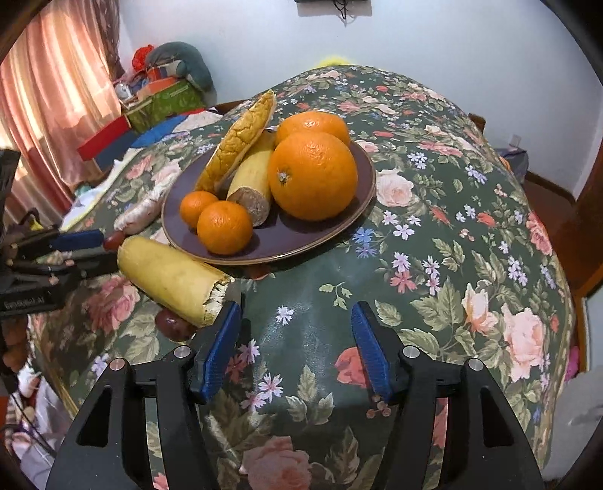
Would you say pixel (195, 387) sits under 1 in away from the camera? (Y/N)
N.
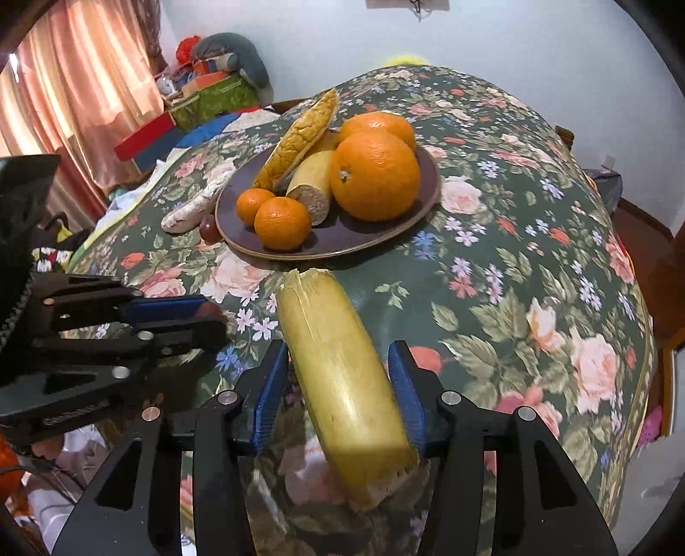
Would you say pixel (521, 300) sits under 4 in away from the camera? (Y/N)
N.
